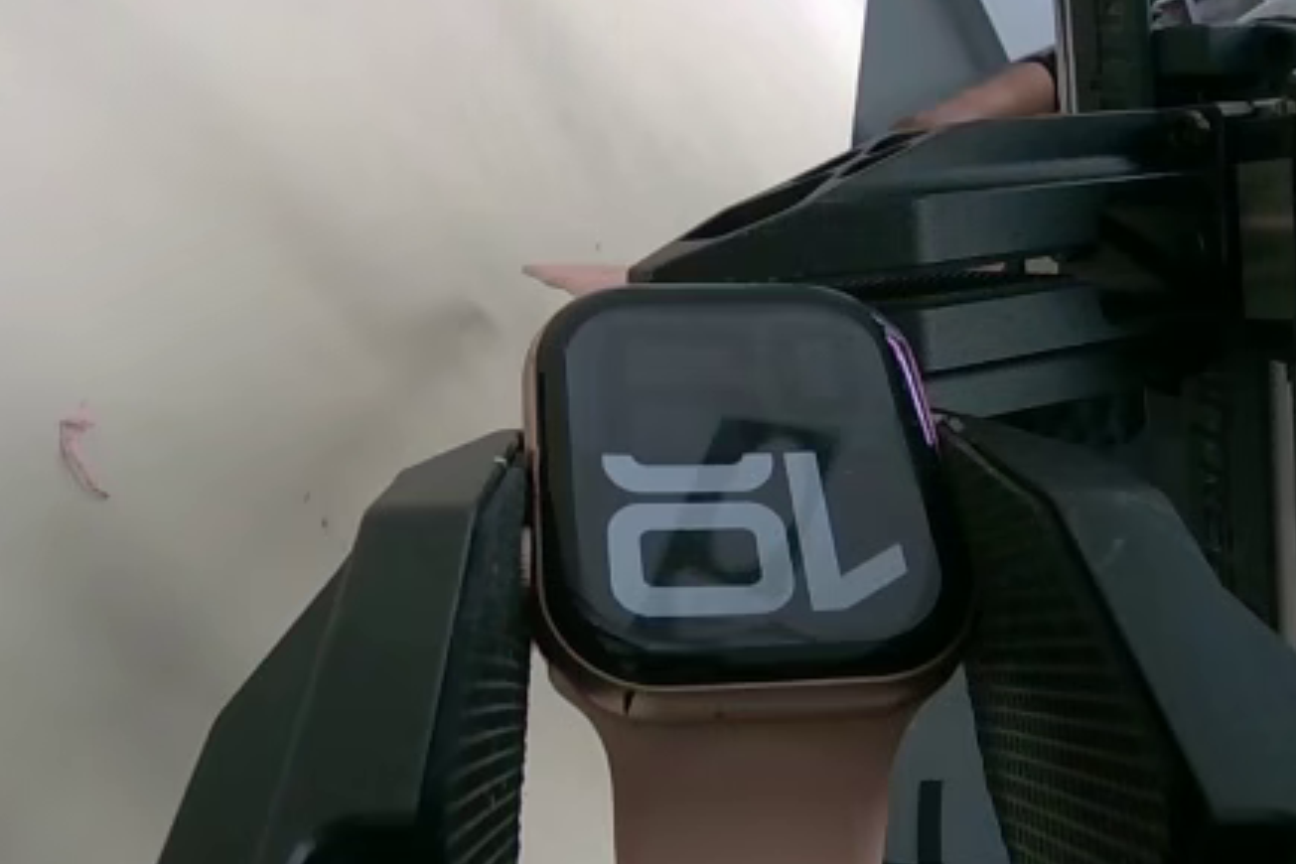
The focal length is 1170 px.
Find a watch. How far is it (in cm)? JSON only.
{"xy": [746, 573], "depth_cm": 8.7}
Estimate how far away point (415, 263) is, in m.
0.199
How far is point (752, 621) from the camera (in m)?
0.084
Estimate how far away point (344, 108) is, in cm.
19.6
